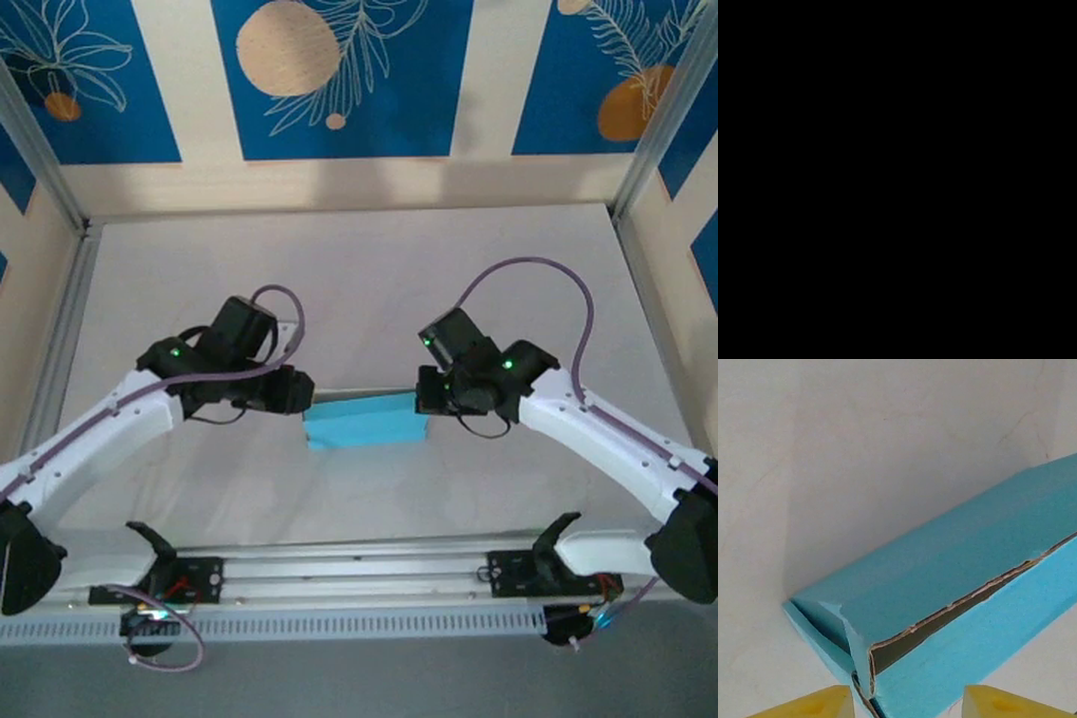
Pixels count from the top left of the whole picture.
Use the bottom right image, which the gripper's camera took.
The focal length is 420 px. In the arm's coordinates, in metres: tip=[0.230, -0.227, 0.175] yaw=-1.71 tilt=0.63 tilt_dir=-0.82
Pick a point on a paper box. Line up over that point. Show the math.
Paper box: pixel (985, 585)
Going straight down, the gripper lands at: (867, 675)
Gap right in the picture ≈ 0.041 m
Gap up in the picture ≈ 0.025 m
Picture right, in the arm's axes = (cos(yaw), sin(yaw)) = (cos(-1.71), sin(-1.71)) = (-0.139, -0.990)
Picture up, in the arm's axes = (-sin(yaw), cos(yaw)) = (0.990, -0.139)
Move = gap right * picture right + gap up * picture up = 0.041 * (-0.139, -0.990) + 0.025 * (0.990, -0.139) = (0.019, -0.044) m
New position = tip + move = (0.230, -0.227) + (0.019, -0.044) = (0.249, -0.271) m
Distance to move = sqrt(0.019^2 + (-0.044)^2) = 0.048 m
Lined up before moving (within 0.02 m)? 0.048 >= 0.02, so no
